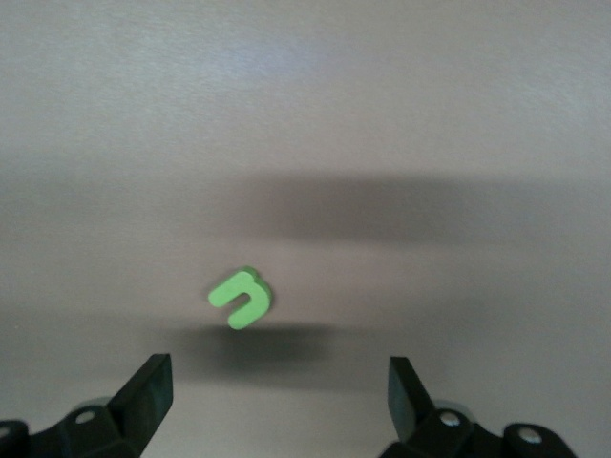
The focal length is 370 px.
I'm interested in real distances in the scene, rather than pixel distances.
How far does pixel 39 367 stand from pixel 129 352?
48mm

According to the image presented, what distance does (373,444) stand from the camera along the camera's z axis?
20.3cm

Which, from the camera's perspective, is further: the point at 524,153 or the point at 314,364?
the point at 314,364

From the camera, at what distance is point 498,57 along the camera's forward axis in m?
0.15

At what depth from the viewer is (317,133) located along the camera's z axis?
0.16 m

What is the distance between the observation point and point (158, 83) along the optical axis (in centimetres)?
15.5

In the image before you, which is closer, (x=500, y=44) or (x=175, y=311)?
(x=500, y=44)

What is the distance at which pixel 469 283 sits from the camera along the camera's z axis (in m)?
0.18

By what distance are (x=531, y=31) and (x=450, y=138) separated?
0.173 ft

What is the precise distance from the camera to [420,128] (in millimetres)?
161

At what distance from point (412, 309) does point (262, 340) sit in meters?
0.08

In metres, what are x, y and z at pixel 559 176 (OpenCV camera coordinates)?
(0.115, -0.025, 0.167)

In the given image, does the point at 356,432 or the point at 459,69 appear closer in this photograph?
the point at 459,69

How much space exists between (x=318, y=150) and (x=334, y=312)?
0.08 metres

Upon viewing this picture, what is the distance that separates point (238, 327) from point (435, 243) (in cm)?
10.1

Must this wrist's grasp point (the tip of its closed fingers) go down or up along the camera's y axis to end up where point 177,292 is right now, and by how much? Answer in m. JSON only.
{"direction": "up", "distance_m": 0.030}

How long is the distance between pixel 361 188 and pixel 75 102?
129 mm

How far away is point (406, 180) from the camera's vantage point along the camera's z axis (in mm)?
167

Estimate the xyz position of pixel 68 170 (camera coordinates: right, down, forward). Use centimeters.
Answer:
(-10.7, -2.7, 16.3)

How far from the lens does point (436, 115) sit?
160 millimetres

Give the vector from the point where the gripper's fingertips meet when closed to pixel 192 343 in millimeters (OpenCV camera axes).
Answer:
(-47, -3, 22)

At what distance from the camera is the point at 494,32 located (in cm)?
15.2

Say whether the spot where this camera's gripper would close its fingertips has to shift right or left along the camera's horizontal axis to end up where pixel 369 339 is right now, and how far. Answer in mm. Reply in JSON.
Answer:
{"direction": "right", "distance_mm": 42}

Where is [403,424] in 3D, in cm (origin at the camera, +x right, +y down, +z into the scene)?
(3.2, 6.6, 12.4)

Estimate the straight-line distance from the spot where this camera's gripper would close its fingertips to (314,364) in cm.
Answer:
3.1
